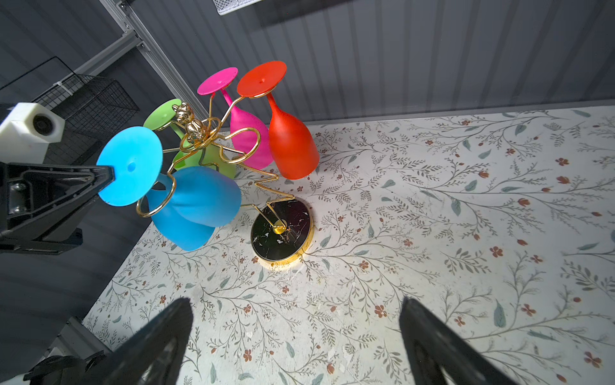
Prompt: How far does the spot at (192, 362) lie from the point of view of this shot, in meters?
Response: 0.42 m

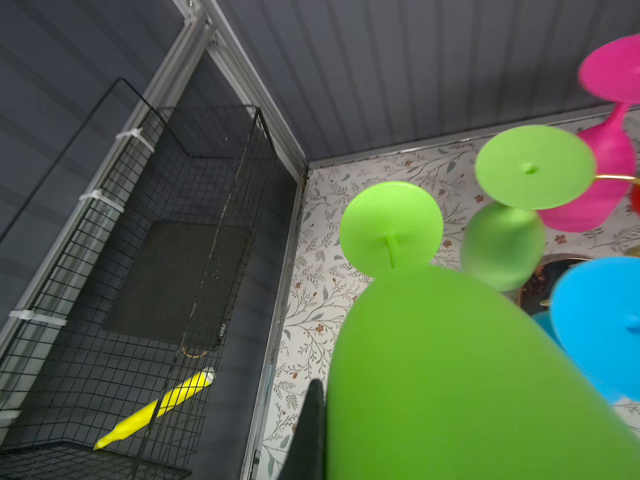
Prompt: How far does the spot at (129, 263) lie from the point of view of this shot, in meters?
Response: 0.34 m

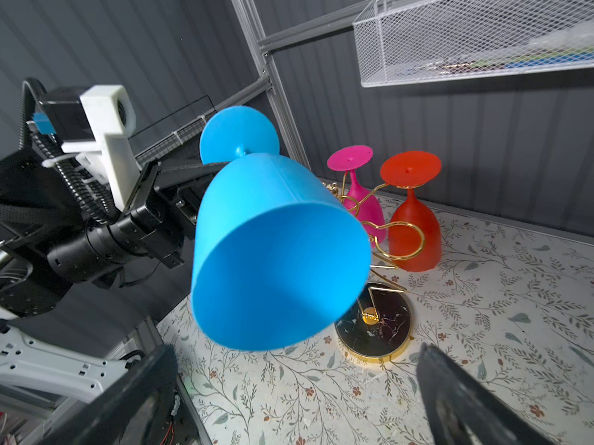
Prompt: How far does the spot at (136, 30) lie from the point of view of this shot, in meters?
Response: 0.58 m

